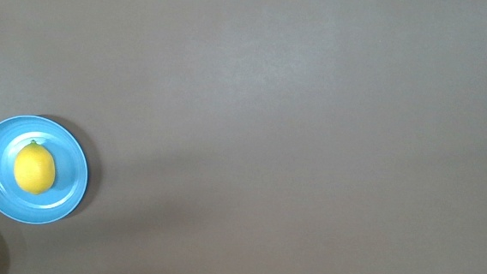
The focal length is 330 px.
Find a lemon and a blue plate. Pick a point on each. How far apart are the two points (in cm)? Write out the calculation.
Lemon: pixel (34, 163), depth ≈ 55.7 cm
Blue plate: pixel (3, 141), depth ≈ 59.9 cm
Gap in the image plane ≈ 8.9 cm
Depth gap = 59.9 − 55.7 = 4.2 cm
Total distance = √(gap in the image plane² + depth gap²) = √(8.9² + 4.2²) = 9.8 cm
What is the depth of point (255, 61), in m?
0.58
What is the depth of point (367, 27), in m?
0.57
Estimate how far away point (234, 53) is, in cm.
58.3
